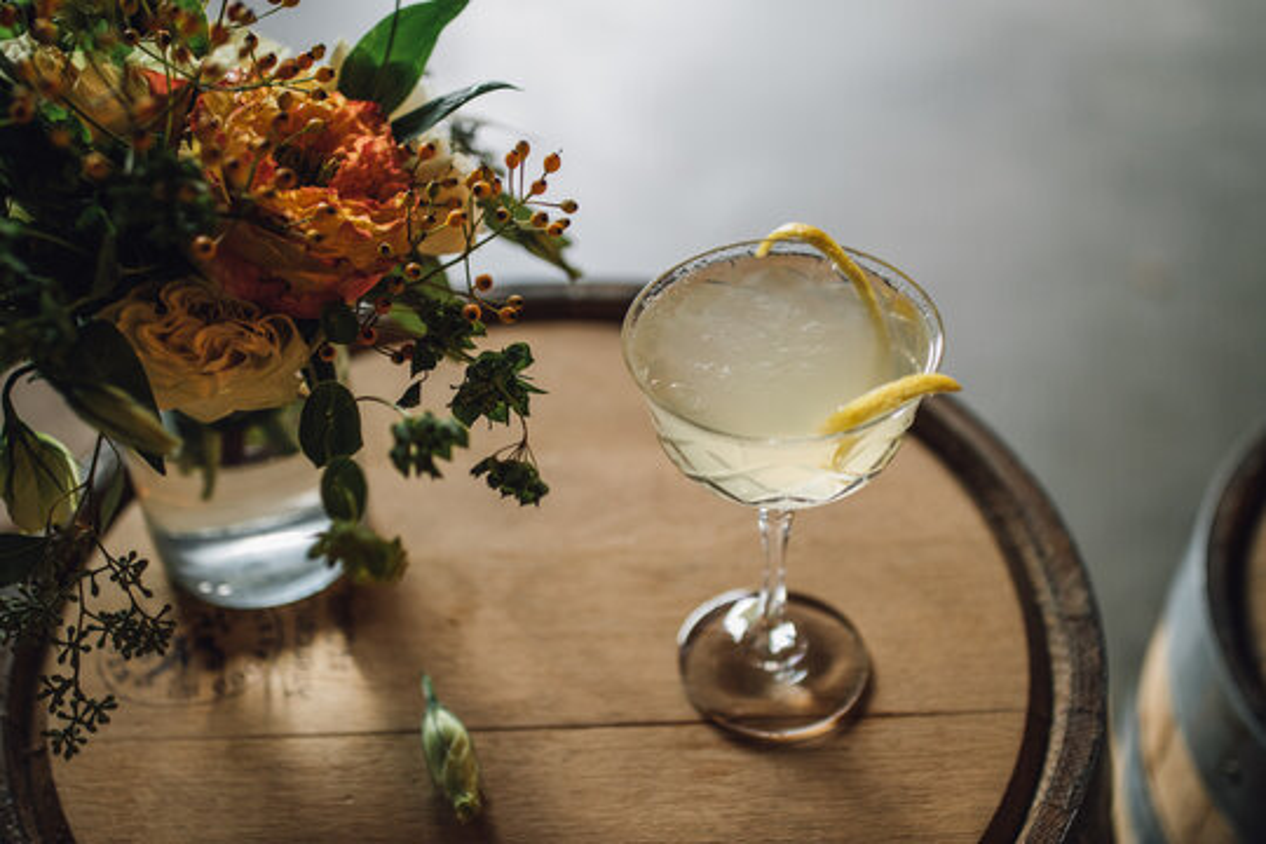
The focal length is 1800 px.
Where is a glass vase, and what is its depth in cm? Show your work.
Pixel: (237, 512)
Endpoints: (179, 413), (280, 603)
Size in the image = sqrt((280 - 179)^2 + (603 - 413)^2) = 215 px
Actual size ≈ 7.3 cm
Distance from the camera = focal length * actual size / size in the image = 1800 * 7.3 / 215 = 61.1 cm
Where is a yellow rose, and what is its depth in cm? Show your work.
Pixel: (212, 350)
Endpoints: (109, 317), (301, 380)
Size in the image = sqrt((301 - 109)^2 + (380 - 317)^2) = 202 px
Actual size ≈ 5.8 cm
Distance from the camera = focal length * actual size / size in the image = 1800 * 5.8 / 202 = 51.7 cm
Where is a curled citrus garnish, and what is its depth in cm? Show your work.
Pixel: (887, 399)
Endpoints: (824, 425), (948, 376)
Size in the image = sqrt((948 - 824)^2 + (425 - 376)^2) = 133 px
Actual size ≈ 3.9 cm
Distance from the camera = focal length * actual size / size in the image = 1800 * 3.9 / 133 = 52.8 cm
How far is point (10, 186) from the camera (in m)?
0.49
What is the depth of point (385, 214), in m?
0.50
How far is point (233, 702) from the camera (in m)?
0.60
